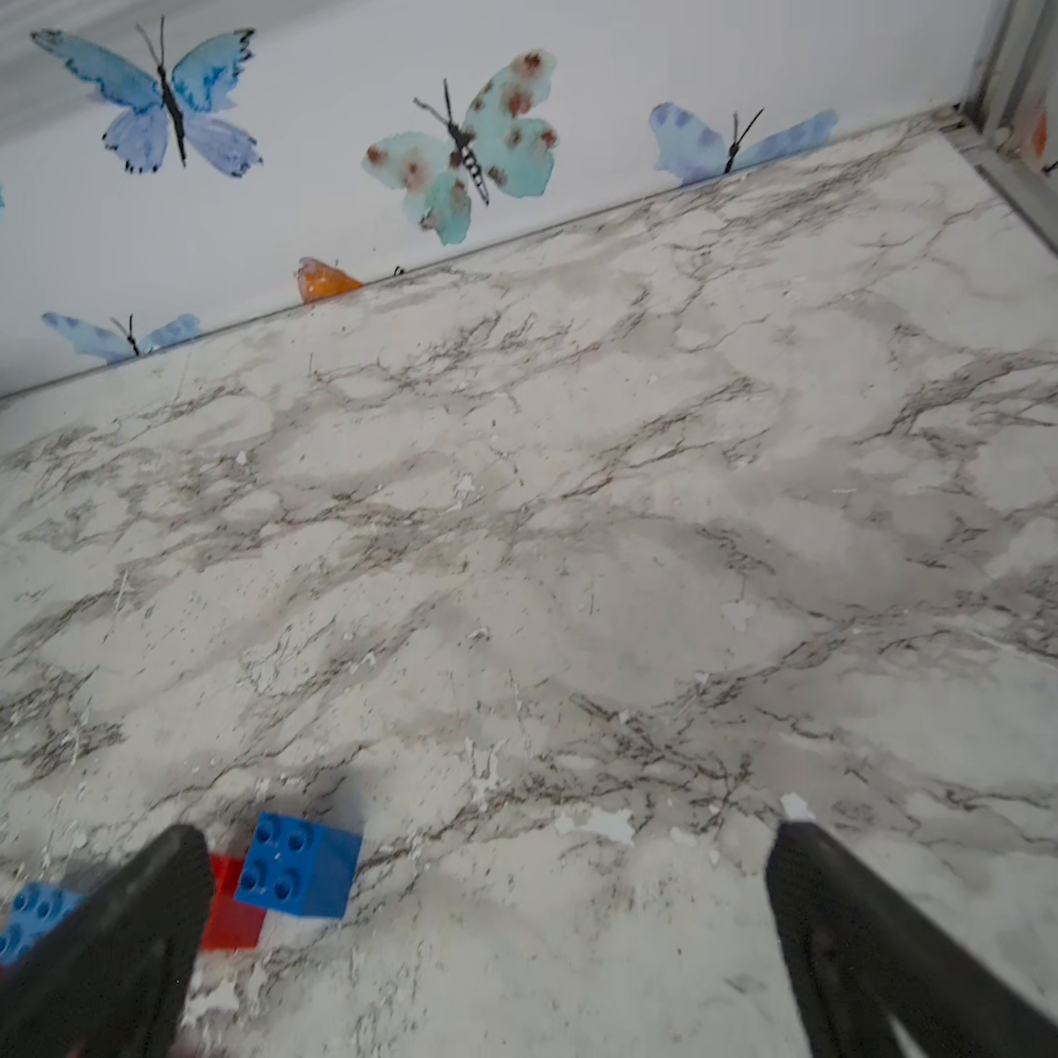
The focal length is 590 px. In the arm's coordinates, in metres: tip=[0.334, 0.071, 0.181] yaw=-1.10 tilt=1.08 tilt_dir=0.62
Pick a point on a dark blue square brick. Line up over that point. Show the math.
Dark blue square brick: pixel (302, 861)
Spot straight below the gripper: (595, 924)
Error right in the picture ~ -0.112 m
Error up in the picture ~ 0.019 m
Picture right, in the arm's axes = (cos(yaw), sin(yaw)) = (cos(-1.10), sin(-1.10)) = (0.454, -0.891)
Picture up, in the arm's axes = (-sin(yaw), cos(yaw)) = (0.891, 0.454)
Move = error right * picture right + error up * picture up = -0.112 * (0.454, -0.891) + 0.019 * (0.891, 0.454) = (-0.034, 0.108) m
Target = tip + move = (0.334, 0.071) + (-0.034, 0.108) = (0.300, 0.179) m
Distance to move = sqrt((-0.034)**2 + 0.108**2) = 0.113 m
Lined up before the move (within 0.02 m)? 0.113 >= 0.02, so no
